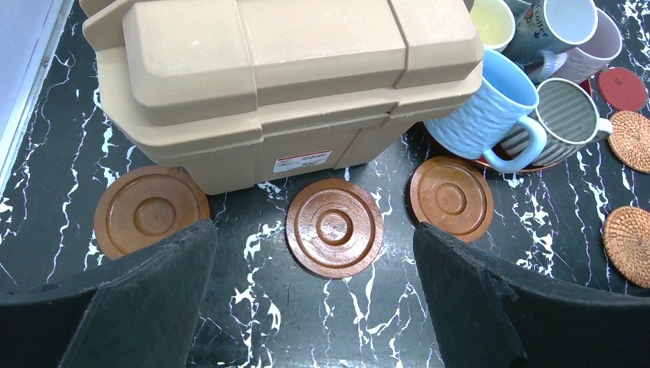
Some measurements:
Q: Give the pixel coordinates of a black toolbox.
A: Not in this picture.
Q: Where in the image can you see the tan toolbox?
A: x=292, y=69
